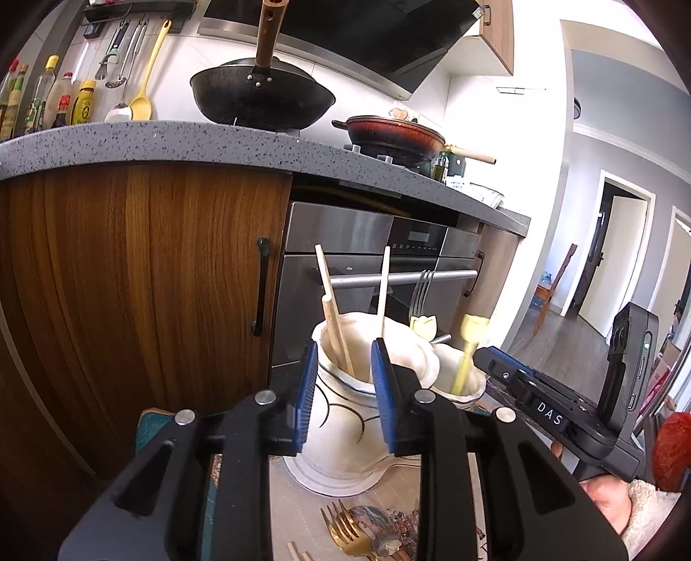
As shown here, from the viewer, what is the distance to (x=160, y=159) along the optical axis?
20.5 cm

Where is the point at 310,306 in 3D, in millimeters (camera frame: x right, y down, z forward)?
(-53, 38, 439)

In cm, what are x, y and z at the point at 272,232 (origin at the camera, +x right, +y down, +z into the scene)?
(-9.4, -6.8, 34.8)

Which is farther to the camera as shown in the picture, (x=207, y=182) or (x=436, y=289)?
(x=436, y=289)

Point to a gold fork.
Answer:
[345,534]

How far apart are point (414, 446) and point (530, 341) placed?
2331mm

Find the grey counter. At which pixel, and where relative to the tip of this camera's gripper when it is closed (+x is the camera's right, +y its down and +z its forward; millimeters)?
(172, 137), offset (-173, -183, 70)

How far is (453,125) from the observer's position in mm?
1123

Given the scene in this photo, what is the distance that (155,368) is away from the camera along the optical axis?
1.026 feet

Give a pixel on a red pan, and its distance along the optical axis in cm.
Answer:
(397, 136), 64.6 cm

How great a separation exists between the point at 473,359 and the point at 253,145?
0.310m

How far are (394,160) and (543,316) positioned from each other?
2.225 meters

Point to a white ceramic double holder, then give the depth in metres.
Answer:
[345,414], 0.140 metres

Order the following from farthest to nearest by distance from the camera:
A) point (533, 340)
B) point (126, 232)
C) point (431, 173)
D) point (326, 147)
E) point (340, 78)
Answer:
point (533, 340), point (431, 173), point (340, 78), point (326, 147), point (126, 232)

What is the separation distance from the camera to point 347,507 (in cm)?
17.4

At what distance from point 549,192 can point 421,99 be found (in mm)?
742

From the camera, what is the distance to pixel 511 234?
87.6 centimetres

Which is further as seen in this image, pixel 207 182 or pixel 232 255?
pixel 232 255

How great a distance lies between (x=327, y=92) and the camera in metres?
0.471

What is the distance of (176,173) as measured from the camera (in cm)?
24.1

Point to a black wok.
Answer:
(258, 99)

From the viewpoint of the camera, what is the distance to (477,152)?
0.753 metres
